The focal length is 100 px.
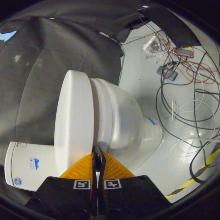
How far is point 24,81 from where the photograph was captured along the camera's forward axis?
1.527ft

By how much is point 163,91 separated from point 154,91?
0.065 meters

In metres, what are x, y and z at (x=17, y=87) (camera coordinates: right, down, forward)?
(-0.612, -0.193, 0.437)

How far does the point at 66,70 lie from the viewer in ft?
2.050

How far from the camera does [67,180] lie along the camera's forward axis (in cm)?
5.6

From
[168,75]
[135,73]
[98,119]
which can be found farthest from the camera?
[135,73]

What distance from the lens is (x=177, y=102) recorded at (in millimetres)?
400

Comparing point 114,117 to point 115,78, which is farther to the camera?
point 115,78

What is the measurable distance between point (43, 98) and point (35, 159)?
46.0cm

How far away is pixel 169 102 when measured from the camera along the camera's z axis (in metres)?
0.437

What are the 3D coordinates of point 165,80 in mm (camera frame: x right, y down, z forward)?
(311, -185, 472)

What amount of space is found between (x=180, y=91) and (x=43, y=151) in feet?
2.503

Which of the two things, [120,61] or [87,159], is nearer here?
[87,159]

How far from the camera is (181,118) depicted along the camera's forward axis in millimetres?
365

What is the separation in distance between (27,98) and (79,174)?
0.695m

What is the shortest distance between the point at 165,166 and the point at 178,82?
0.461 meters

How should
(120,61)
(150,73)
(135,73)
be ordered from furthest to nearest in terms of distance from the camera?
1. (120,61)
2. (135,73)
3. (150,73)

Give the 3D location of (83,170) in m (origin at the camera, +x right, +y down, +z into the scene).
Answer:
(-0.025, 0.074, 0.084)

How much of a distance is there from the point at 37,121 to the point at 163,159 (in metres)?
0.812

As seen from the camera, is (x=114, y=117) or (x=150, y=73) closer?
(x=114, y=117)

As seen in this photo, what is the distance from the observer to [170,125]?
1.334 feet

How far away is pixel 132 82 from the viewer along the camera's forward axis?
0.699 m

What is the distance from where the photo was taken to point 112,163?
0.103 meters
